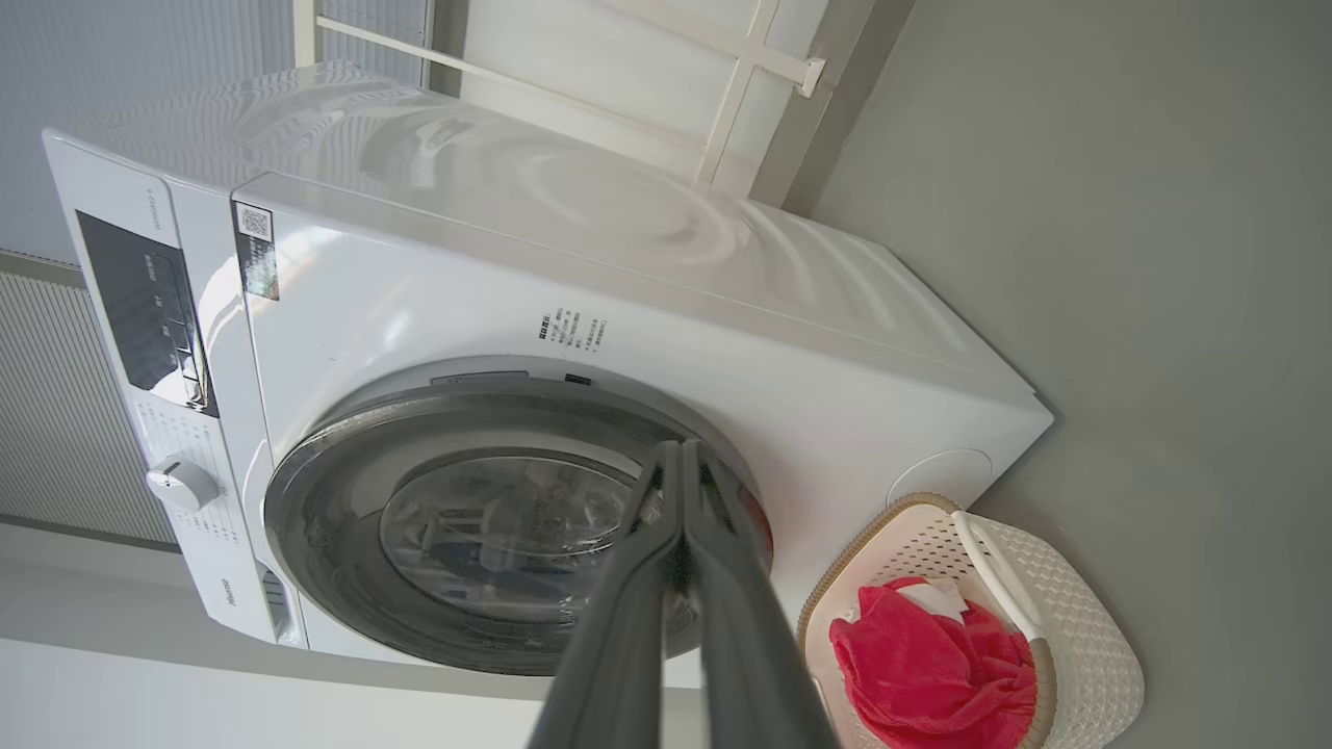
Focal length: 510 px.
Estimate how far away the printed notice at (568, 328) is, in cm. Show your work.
Real size: about 4.9 cm
Edges: (541, 321), (604, 337)
Size in the image = sqrt((604 - 541)^2 + (337 - 321)^2) = 65 px
Depth = focal length * real size / size in the image = 510 * 4.9 / 65 = 38.4 cm
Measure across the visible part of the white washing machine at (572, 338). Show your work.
Real size: about 86.1 cm
Edges: (136, 434), (904, 267)
Size in the image = sqrt((904 - 136)^2 + (434 - 267)^2) = 786 px
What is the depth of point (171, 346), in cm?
39.4
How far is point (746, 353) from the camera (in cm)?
41.1
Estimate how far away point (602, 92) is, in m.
1.111
